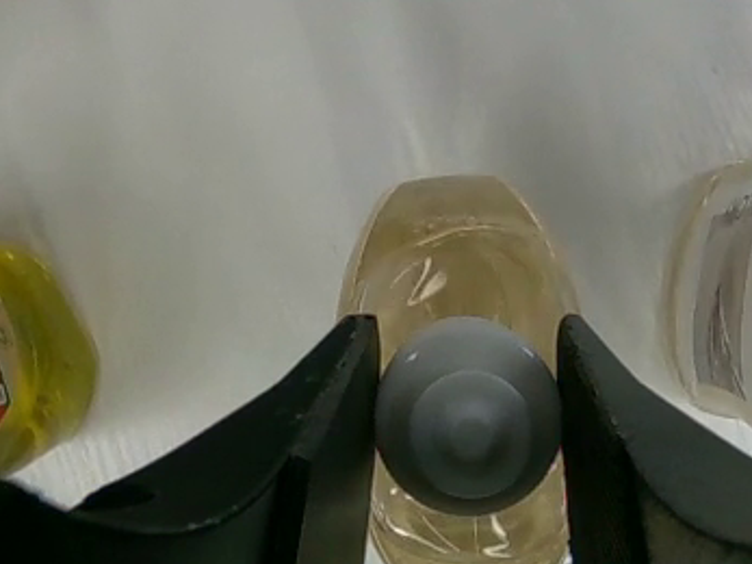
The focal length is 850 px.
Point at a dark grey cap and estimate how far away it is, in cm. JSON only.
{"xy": [469, 411], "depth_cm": 12.0}
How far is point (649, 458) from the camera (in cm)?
8.7
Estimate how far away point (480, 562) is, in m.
0.161
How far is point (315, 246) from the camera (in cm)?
32.3
